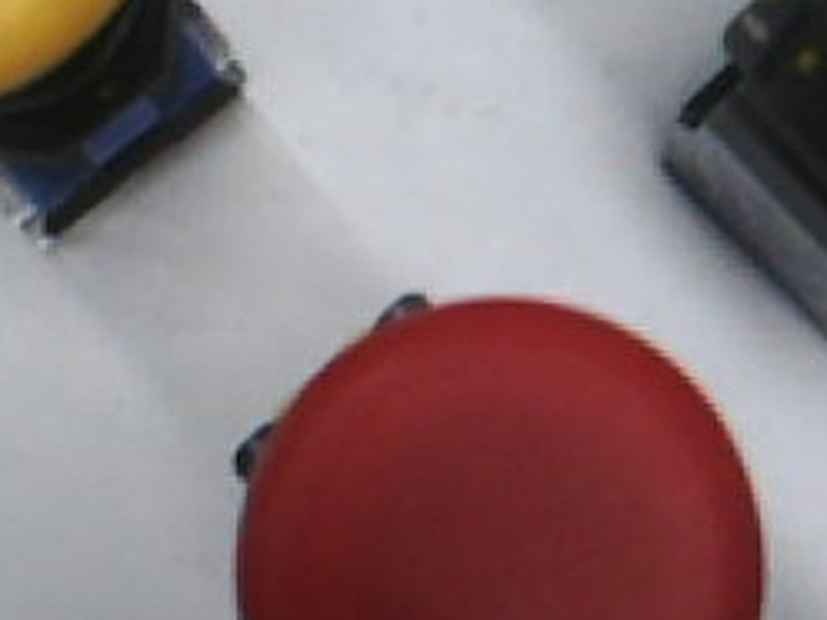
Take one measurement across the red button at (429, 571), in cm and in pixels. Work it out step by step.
Actual span: about 3.8 cm
Endpoints: (238, 571), (761, 571)
Span in the image = 761 - 238 = 523 px
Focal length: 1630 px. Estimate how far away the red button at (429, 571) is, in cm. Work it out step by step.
Distance from the camera = focal length * actual span / span in the image = 1630 * 3.8 / 523 = 11.8 cm
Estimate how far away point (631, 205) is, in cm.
19.5
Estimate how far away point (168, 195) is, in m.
0.192
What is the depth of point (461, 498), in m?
0.116
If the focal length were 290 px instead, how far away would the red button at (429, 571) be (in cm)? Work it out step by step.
Distance from the camera = focal length * actual span / span in the image = 290 * 3.8 / 523 = 2.1 cm
